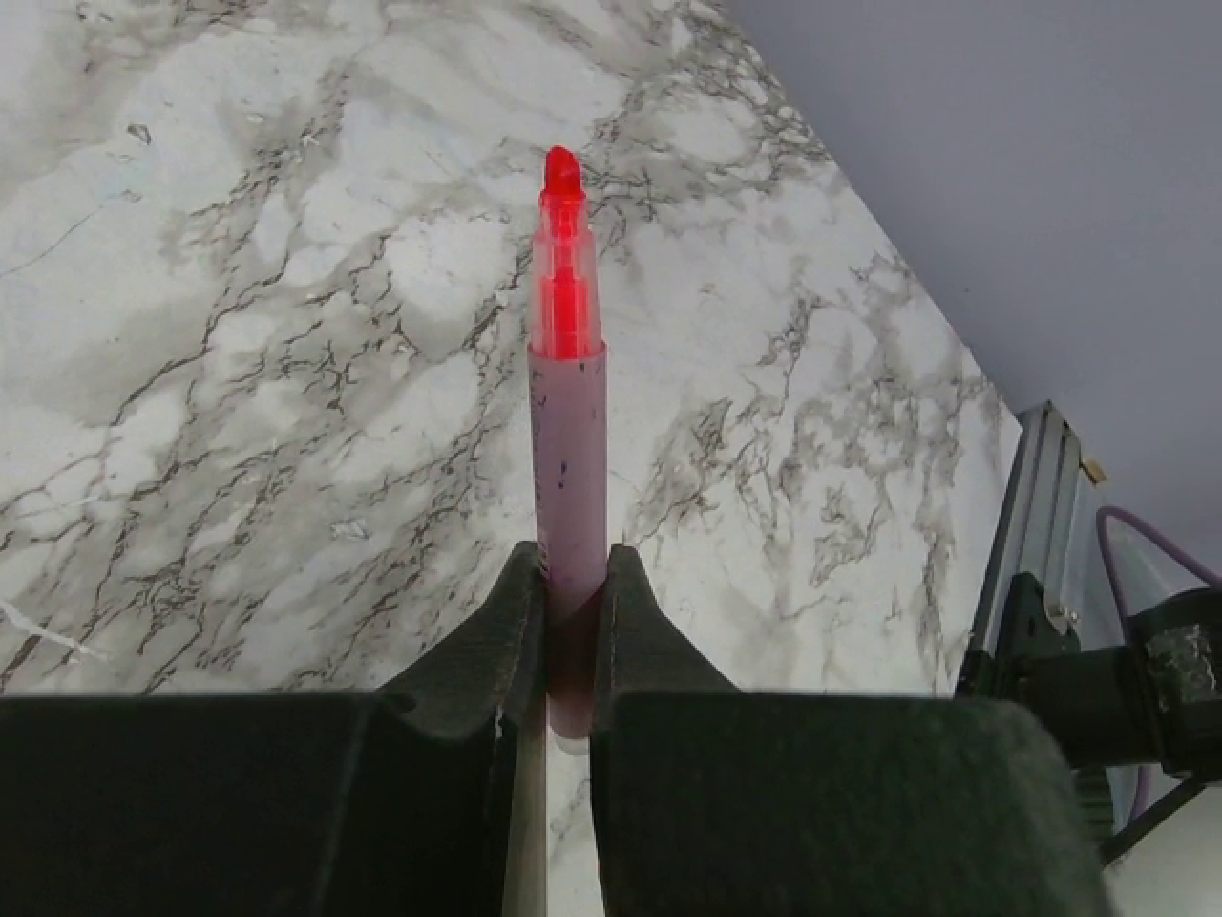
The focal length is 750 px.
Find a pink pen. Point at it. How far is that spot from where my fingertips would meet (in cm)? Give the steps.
Where the fingertips would meet: pixel (583, 562), depth ~ 14.9 cm
Pink pen: pixel (566, 329), depth ~ 9.9 cm
Forward = object depth - fingertip depth = 9.9 - 14.9 = -5.0 cm
Right of the fingertips ~ 0.0 cm
Down from the fingertips ~ -3.7 cm
Total distance = sqrt(forward**2 + right**2 + down**2) = sqrt((-5.0)**2 + 0.0**2 + (-3.7)**2) = 6.2 cm
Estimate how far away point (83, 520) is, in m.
0.19
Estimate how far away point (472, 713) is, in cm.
7.0
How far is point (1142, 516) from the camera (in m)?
0.67
